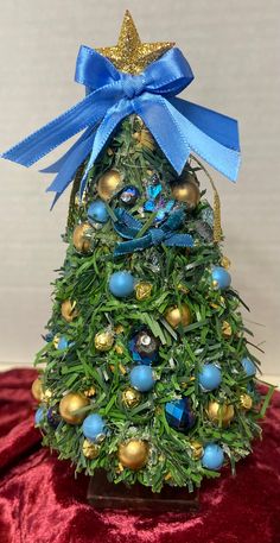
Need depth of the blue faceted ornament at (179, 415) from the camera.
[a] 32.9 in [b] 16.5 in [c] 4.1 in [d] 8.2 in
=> b
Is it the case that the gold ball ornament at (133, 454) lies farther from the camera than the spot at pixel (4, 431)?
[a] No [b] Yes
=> a
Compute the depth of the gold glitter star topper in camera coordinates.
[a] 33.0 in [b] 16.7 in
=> b
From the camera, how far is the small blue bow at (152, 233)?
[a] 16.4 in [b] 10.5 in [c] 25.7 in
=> a
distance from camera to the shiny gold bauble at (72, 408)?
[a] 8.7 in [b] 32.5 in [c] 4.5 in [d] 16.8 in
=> d
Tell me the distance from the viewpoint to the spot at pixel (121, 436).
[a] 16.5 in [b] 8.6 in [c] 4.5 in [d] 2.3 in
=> a
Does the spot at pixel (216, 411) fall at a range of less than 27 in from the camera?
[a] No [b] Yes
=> b
